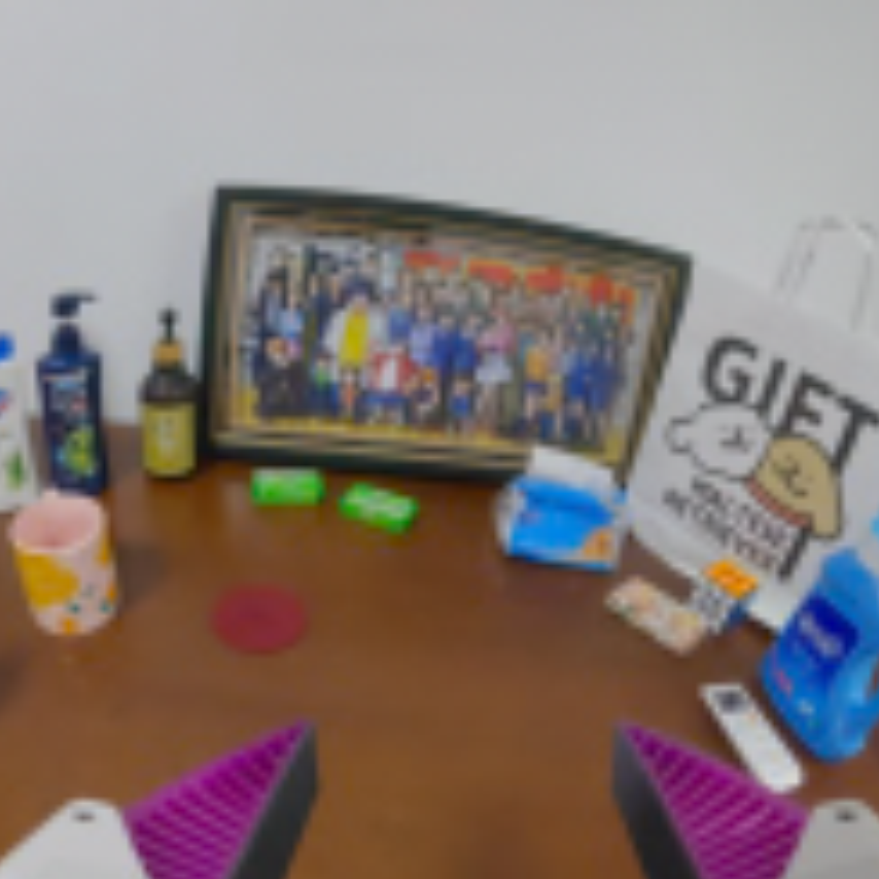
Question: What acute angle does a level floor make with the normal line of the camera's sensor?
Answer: around 24 degrees

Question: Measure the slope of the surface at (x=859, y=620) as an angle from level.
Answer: around 85 degrees

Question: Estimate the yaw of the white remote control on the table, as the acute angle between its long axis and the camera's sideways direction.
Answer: around 73 degrees

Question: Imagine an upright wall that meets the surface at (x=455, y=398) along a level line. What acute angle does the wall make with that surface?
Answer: around 9 degrees

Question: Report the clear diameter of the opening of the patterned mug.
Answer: around 87 millimeters

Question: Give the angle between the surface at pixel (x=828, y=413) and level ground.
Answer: around 88 degrees

